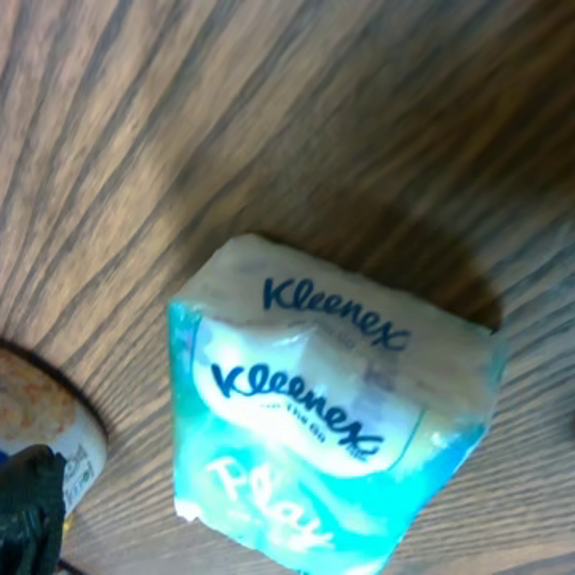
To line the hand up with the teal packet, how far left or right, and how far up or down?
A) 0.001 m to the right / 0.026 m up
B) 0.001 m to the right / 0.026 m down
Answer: A
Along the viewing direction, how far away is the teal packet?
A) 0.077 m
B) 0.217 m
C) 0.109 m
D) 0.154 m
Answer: A
